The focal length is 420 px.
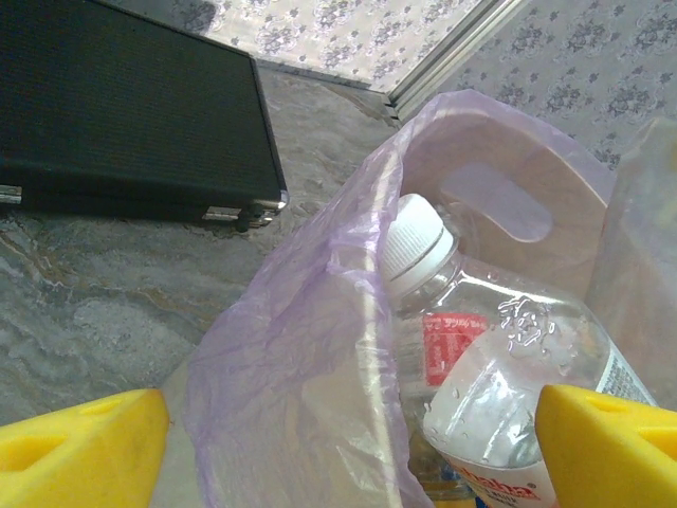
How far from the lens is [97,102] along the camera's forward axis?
33.4 centimetres

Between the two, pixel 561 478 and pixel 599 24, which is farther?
pixel 599 24

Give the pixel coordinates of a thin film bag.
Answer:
(287, 350)

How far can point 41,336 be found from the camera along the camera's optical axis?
0.984 ft

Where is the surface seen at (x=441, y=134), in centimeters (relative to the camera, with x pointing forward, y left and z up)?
(17.6, -4.2, 5.1)

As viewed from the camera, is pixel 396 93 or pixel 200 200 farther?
pixel 396 93

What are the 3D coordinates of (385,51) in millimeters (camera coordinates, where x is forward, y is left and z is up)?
(691, -70, 340)

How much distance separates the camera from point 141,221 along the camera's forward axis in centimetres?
38.2

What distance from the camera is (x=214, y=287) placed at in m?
0.40

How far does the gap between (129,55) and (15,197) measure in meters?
0.17

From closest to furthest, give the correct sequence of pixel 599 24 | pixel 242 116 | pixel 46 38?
pixel 46 38 → pixel 242 116 → pixel 599 24

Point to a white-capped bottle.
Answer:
(423, 255)

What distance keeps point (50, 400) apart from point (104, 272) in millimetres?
105

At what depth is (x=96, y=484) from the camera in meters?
0.07

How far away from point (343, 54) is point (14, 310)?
0.56 metres

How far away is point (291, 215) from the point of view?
0.50 meters

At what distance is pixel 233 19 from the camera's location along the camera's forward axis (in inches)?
20.42

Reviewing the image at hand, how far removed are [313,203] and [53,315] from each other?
30.7 cm

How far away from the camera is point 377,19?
0.62 meters
